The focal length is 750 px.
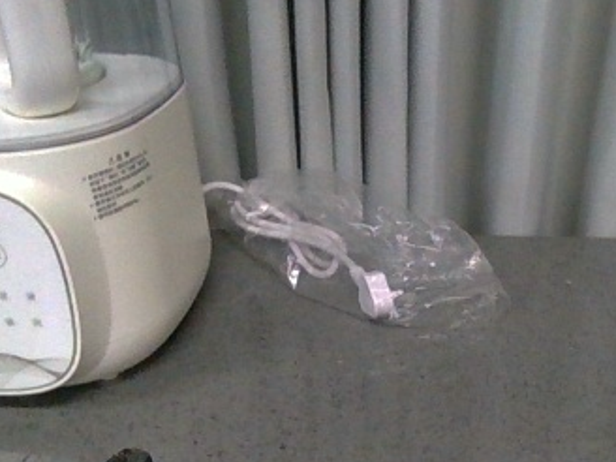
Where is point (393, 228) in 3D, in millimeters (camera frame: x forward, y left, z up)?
(573, -66, 2)

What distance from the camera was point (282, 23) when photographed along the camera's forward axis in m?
0.612

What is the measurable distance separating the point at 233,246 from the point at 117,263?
9.11 inches

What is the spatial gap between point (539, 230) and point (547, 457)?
1.061ft

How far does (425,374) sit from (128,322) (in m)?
0.189

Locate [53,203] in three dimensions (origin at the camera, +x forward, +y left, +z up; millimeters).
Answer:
(398, 128, 13)

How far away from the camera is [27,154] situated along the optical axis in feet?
1.288

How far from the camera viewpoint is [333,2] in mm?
597

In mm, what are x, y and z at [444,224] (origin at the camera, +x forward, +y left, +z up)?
(565, -104, 5)

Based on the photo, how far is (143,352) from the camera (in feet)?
1.554

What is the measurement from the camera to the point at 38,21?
39.2 cm

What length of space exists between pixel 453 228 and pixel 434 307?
66mm

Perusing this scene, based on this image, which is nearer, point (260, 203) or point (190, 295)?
point (190, 295)

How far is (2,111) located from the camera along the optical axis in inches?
16.59

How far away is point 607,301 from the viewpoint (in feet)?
1.823

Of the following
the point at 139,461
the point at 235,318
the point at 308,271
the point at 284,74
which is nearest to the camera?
the point at 139,461

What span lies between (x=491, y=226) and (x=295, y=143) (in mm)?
195

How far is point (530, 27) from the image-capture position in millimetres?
594

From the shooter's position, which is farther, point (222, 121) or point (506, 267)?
point (222, 121)

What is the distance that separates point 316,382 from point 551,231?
0.325 m

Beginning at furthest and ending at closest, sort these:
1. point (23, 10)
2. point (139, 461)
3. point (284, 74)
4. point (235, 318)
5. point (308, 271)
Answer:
point (284, 74)
point (308, 271)
point (235, 318)
point (23, 10)
point (139, 461)

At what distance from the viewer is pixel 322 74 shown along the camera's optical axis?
0.627 metres

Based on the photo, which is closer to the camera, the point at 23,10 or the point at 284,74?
the point at 23,10
